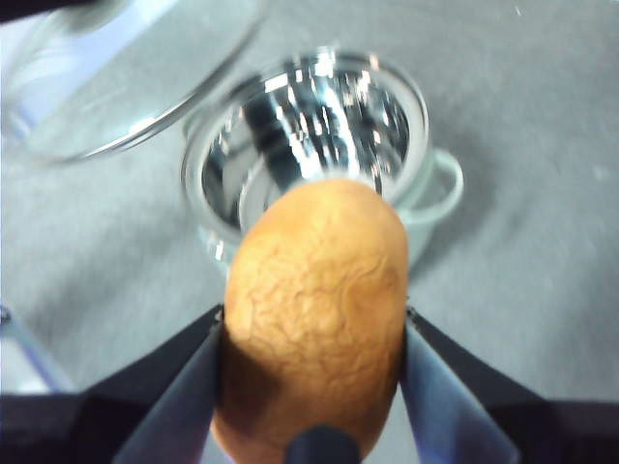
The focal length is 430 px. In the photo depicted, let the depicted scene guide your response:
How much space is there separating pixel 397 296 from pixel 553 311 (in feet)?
1.17

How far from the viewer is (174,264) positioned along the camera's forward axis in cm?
54.2

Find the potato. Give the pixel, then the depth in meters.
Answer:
(313,339), 0.097 meters

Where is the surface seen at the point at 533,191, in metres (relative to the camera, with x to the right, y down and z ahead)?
(0.229, -0.041, 0.465)

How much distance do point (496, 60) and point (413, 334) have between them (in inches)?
22.38

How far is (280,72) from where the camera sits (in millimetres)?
458

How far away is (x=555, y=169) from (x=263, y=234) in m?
0.46

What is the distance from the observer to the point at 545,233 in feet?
1.44

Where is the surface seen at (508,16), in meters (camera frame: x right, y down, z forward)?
(0.267, -0.299, 0.612)

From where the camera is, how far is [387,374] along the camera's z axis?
10.4 cm

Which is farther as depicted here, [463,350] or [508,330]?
[508,330]

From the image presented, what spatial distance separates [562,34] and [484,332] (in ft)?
1.38

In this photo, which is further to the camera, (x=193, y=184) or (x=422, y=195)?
(x=193, y=184)

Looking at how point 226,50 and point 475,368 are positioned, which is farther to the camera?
point 226,50

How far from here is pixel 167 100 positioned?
0.72 metres

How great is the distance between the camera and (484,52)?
589 mm

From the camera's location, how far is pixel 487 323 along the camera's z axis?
0.41 meters

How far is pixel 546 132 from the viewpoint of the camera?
1.634ft
